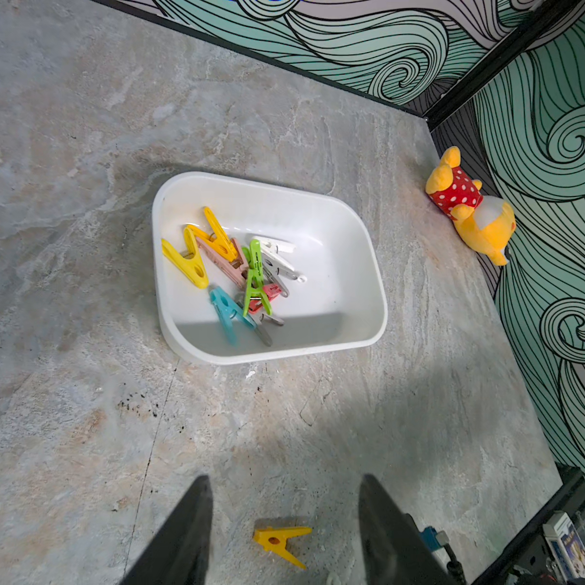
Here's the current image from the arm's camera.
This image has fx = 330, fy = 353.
> Is the yellow plastic clothespin at (x=219, y=242) on the left or right of the gripper as seen in the photo?
left
> Before grasping the white storage box at (x=333, y=309), should you move the gripper right?
yes
> Along the approach direction, how far is the yellow plastic clothespin at (x=219, y=242) past the fingertips, in cm?
27.5 cm
> Would moving the gripper 58 cm in its pointing direction leave it still before the white storage box at (x=333, y=309)?
no
